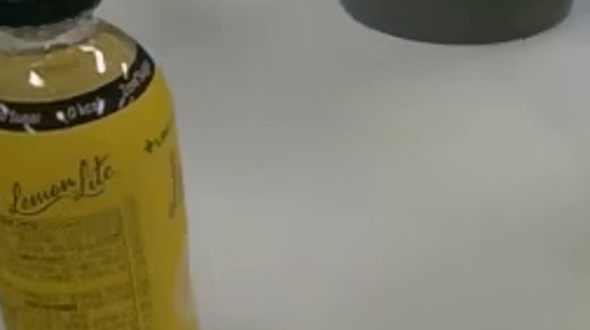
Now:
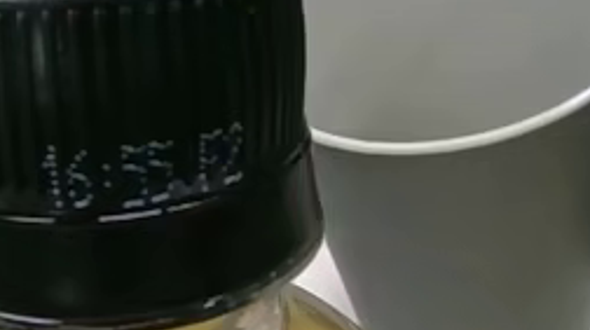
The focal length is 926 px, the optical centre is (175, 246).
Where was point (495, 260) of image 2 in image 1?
out of view
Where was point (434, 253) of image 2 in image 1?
out of view
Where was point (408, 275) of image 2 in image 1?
out of view
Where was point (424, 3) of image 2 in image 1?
out of view
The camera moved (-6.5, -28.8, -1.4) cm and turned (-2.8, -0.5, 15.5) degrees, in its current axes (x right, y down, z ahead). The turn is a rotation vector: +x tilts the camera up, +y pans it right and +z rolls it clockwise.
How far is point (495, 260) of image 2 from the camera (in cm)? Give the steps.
In image 1: out of view, so can't triangulate
Estimated depth ≈ 48.6 cm
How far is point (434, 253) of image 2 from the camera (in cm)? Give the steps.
In image 1: out of view, so can't triangulate
Estimated depth ≈ 48.8 cm
